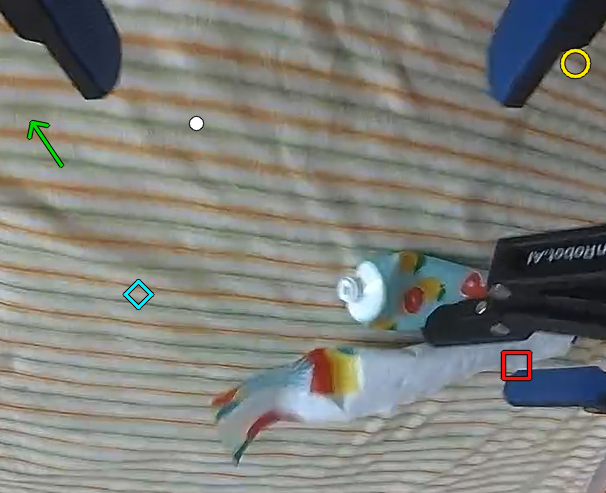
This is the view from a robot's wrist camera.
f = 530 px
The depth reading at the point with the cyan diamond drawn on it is 19.8 centimetres.
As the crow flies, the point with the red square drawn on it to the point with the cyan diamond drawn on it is 18.9 centimetres.
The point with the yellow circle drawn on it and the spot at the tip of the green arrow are 21.9 centimetres apart.
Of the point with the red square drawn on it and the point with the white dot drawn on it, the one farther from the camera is the point with the red square drawn on it.
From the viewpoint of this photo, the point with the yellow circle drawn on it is 20.0 centimetres away.
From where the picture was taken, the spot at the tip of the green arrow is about 16.0 centimetres away.
